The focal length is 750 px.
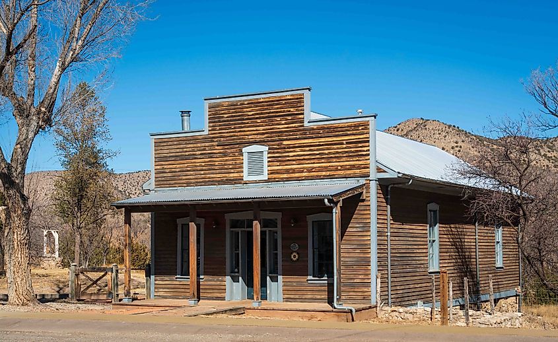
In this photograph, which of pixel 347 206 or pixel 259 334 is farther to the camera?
pixel 347 206

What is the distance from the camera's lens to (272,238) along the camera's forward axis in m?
22.2

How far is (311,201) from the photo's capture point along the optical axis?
19.8m

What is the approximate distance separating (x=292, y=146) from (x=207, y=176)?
3.06 meters

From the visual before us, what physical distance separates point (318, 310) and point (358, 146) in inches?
185

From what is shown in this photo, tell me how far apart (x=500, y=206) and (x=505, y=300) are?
5995mm

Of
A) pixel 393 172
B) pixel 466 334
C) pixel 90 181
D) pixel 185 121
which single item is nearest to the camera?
pixel 466 334

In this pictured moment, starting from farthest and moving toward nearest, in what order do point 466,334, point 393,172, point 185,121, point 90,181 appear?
point 90,181 > point 185,121 > point 393,172 > point 466,334

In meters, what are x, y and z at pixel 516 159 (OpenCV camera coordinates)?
(7.99, -0.39, 25.27)

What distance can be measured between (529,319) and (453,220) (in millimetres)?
5180

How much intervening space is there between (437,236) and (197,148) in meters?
8.07

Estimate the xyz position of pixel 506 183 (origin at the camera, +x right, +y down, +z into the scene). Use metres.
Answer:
(7.39, 0.42, 24.45)

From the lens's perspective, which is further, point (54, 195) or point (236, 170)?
point (54, 195)

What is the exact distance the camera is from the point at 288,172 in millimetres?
21859

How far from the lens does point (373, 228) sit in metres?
20.4

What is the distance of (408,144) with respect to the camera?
29.5 m

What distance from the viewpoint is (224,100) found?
2283 cm

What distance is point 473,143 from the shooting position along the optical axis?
229 ft

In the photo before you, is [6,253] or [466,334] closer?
[466,334]

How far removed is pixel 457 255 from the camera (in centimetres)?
2506

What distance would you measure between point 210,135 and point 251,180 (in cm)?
202

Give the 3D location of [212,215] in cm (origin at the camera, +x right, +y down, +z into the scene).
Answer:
(-202, 136, 2298)

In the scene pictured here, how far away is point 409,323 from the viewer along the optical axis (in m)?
18.4
